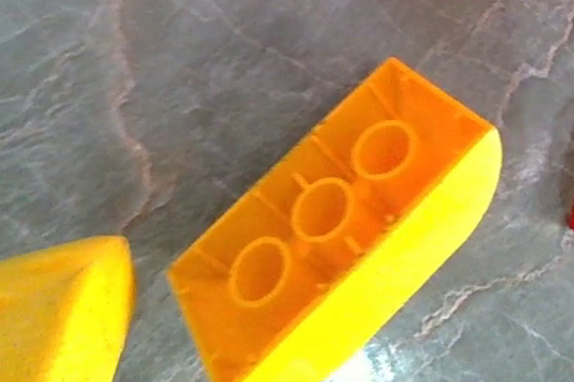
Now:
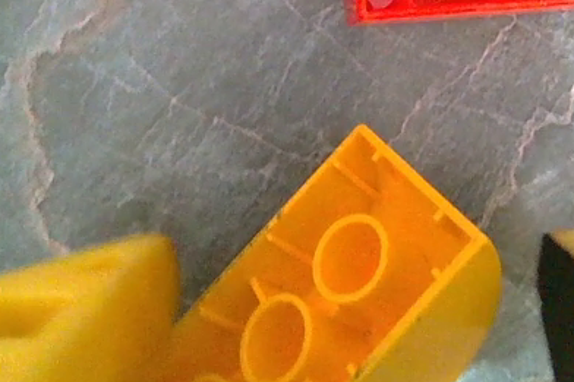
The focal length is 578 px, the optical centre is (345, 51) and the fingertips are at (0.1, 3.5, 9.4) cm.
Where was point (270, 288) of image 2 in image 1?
[311, 179]
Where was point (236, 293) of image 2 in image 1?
[283, 182]
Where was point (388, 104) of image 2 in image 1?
[407, 49]
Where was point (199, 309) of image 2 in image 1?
[253, 193]
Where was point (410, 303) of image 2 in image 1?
[435, 176]
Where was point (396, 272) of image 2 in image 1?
[421, 158]
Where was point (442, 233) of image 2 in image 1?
[460, 127]
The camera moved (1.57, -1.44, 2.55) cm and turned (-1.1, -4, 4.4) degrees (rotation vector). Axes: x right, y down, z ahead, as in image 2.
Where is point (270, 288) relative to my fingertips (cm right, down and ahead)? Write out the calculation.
In image 1: (311, 179)
Lens distortion: small
Corrected for the turn = (311, 179) rotated by (1.1, 4, -4.4) degrees = (361, 168)
Shift in y = 168 - 288 = -120 px
Pixels from centre = 168 - 51 = 117 px
Depth = (focal length * move down - pixels from centre * move ahead) / shift = (578 * (-1.44) - 117 * 2.55) / (-120) = (-832.32 - 298.35) / (-120) = -1130.67 / (-120) = 9.4 cm
Right of the camera = (x - centre x) * depth / focal length = (270 - 345) * 9.4 / 578 = -1.2 cm
Down from the camera = (y - centre y) * depth / focal length = (288 - 51) * 9.4 / 578 = 3.9 cm
Offset = (right, down, depth) - fingertips = (-1.2, 3.9, 9.4) - (0.1, 3.5, 9.4) = (-1.3, 0.4, 0.0) cm
Would closing now pinch that exact spot? yes
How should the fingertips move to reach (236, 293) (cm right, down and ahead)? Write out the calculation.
In image 1: (283, 182)
Lens distortion: small
Corrected for the turn = (283, 182) rotated by (1.1, 4, -4.4) degrees = (333, 173)
Shift in y = 173 - 293 = -120 px
Pixels from centre = 173 - 51 = 122 px
Depth = (focal length * move down - pixels from centre * move ahead) / shift = (578 * (-1.44) - 122 * 2.55) / (-120) = (-832.32 - 311.1) / (-120) = -1143.42 / (-120) = 9.5 cm
Right of the camera = (x - centre x) * depth / focal length = (236 - 345) * 9.5 / 578 = -1.8 cm
Down from the camera = (y - centre y) * depth / focal length = (293 - 51) * 9.5 / 578 = 4.0 cm
Offset = (right, down, depth) - fingertips = (-1.8, 4.0, 9.5) - (0.1, 3.5, 9.4) = (-1.9, 0.5, 0.1) cm
Would closing now pinch that exact spot? yes
